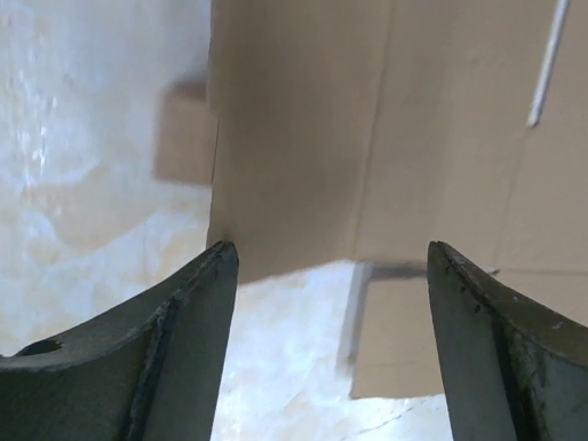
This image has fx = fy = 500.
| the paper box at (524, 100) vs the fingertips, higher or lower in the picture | higher |
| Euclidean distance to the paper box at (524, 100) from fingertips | 10 centimetres |
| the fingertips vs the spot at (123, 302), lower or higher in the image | higher |
